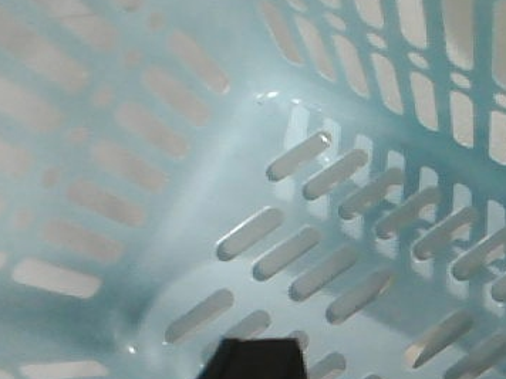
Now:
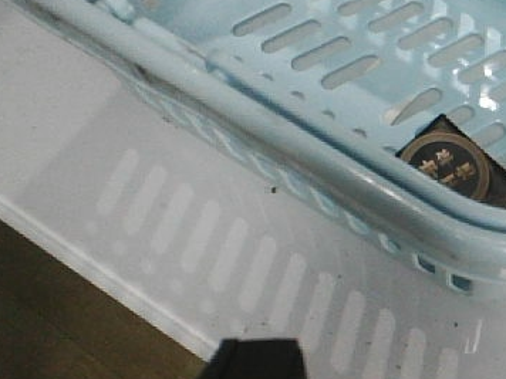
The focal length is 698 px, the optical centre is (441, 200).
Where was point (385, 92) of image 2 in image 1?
[404, 322]
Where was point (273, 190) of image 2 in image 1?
out of view
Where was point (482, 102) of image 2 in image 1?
out of view
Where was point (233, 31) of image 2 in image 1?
[217, 255]
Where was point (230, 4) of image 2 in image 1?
[210, 218]
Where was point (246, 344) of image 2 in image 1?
on the gripper
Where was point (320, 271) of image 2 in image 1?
out of view
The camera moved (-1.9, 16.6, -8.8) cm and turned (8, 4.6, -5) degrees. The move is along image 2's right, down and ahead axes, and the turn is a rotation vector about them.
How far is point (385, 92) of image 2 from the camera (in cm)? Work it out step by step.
Same point in image 1: (404, 322)
Lens distortion: small
Without the rotation = (404, 322) rotated by (-8, -4.6, 5) degrees = (330, 421)
Parallax in y = 421 - 92 = 329 px
Pixels from centre = 421 - 200 = 221 px
Depth = (focal length * move down - pixels from centre * move ahead) / parallax = (698 * 16.6 - 221 * (-8.8)) / 329 = (11586.8 - (-1944.8)) / 329 = 13531.6 / 329 = 41.1 cm
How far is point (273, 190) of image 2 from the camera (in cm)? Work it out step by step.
Same point in image 1: out of view, so can't triangulate
Estimated depth ≈ 39.1 cm
